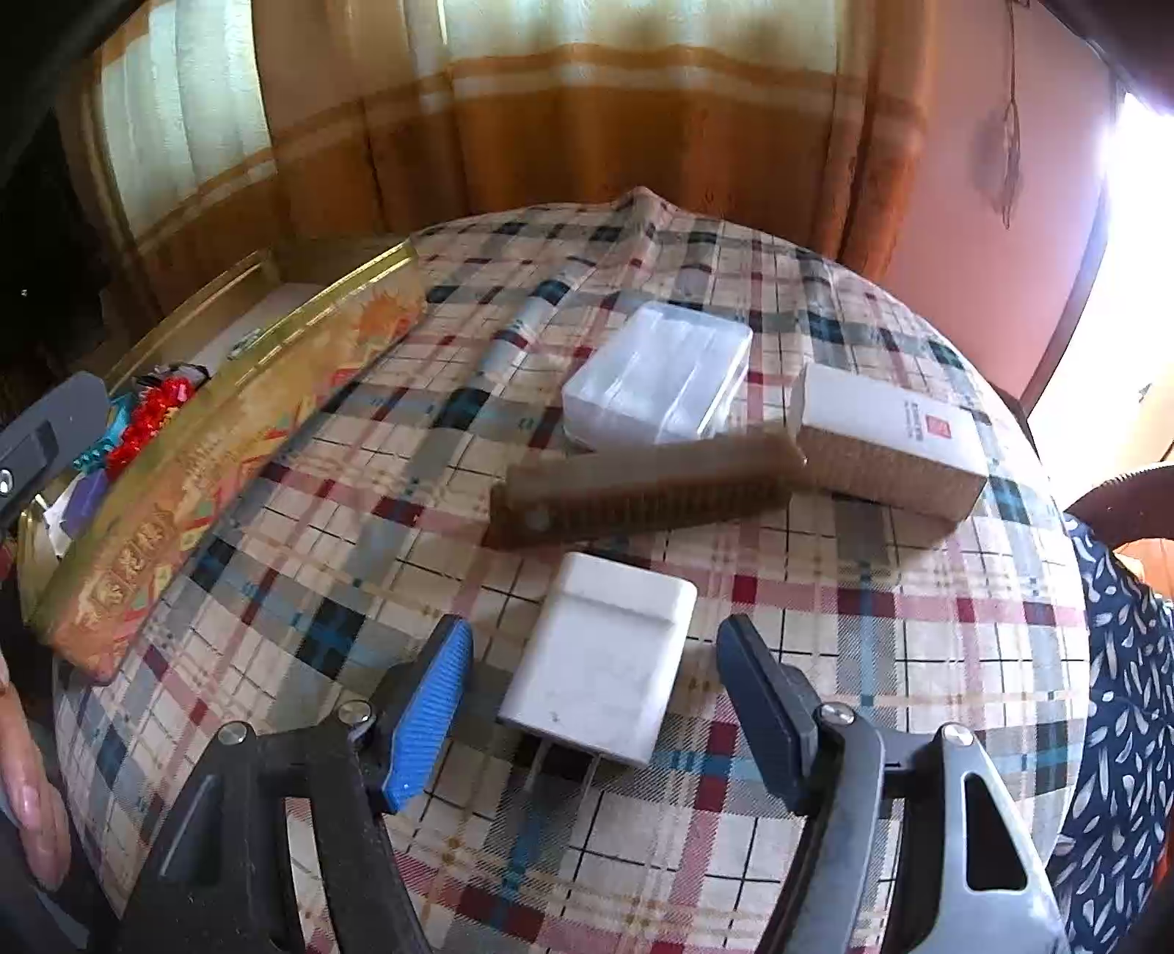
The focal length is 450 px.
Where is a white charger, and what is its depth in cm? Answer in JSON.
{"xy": [604, 660], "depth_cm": 10.0}
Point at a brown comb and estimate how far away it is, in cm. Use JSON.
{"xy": [646, 492], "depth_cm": 12.7}
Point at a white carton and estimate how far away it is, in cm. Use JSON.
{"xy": [891, 439], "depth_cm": 12.8}
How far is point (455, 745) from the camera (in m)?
0.106
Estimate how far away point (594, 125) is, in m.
0.430
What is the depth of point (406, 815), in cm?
9.2
